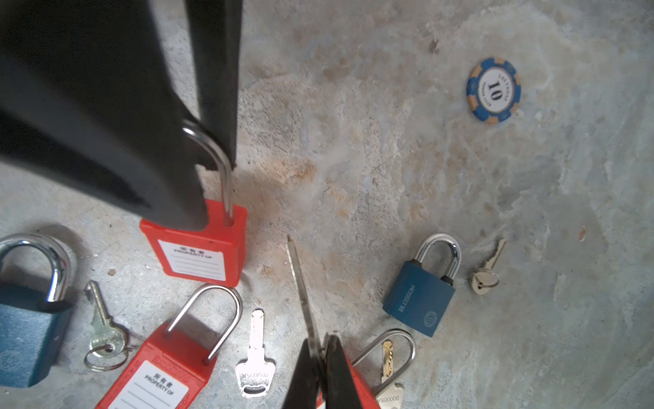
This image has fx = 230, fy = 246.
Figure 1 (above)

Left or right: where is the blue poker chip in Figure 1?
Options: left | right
right
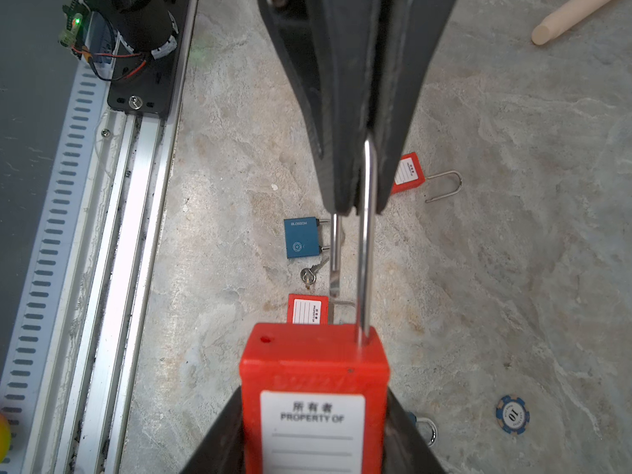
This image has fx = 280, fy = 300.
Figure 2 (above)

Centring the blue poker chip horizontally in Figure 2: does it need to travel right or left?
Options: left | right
left
